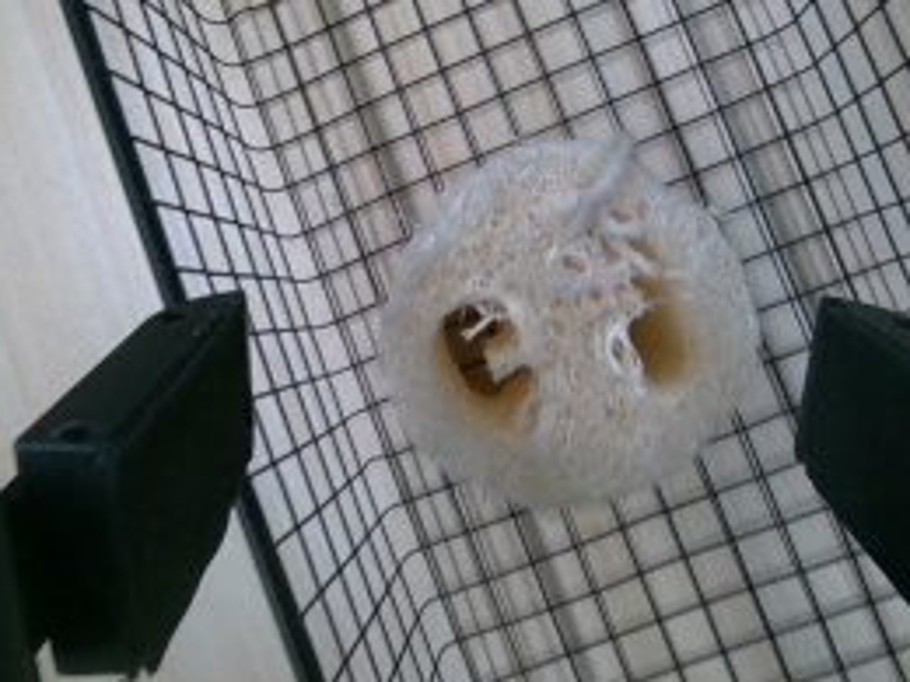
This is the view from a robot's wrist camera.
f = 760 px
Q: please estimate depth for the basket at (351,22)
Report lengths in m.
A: Approximately 0.21 m.
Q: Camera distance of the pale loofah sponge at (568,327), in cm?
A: About 12 cm from the camera.
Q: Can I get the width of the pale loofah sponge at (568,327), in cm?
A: 6 cm wide.
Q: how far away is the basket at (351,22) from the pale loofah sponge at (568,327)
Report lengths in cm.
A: The distance is about 13 cm.
